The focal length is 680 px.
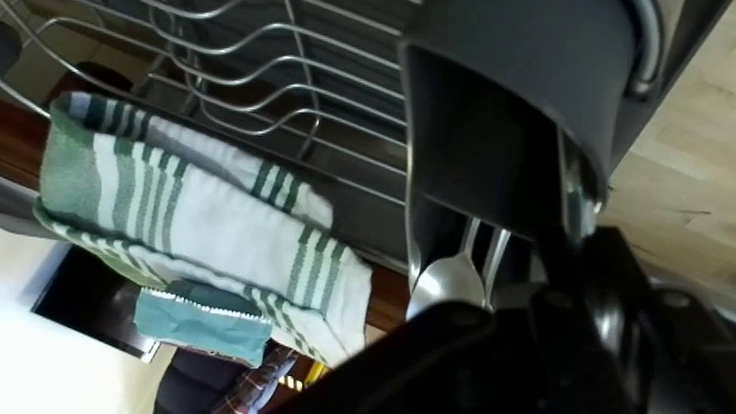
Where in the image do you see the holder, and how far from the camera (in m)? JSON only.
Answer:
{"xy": [522, 18], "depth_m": 0.136}

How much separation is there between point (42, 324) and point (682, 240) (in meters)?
2.901

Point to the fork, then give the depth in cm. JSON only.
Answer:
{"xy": [581, 208], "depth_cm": 16.1}

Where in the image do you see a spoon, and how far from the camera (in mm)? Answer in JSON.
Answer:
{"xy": [449, 281], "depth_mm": 306}

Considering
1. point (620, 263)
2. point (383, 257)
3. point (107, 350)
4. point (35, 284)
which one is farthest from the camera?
point (107, 350)

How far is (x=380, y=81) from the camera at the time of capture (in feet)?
1.247

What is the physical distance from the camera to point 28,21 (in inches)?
18.97

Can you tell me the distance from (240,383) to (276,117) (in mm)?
2438

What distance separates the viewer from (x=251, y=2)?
367mm

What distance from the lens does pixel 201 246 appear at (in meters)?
0.465

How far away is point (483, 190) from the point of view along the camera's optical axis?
224 mm

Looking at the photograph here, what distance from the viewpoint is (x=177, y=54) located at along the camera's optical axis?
0.459m

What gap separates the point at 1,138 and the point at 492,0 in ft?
1.505

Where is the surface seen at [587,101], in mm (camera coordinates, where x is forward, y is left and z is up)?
(141, -47, 23)

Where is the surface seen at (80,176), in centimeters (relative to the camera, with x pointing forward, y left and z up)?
(46.7, 18.4, 2.0)

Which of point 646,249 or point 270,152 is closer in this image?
point 270,152

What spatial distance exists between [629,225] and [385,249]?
205 millimetres

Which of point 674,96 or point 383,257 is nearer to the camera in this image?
point 674,96

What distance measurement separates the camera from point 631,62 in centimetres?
16.1

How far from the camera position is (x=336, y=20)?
34.5cm
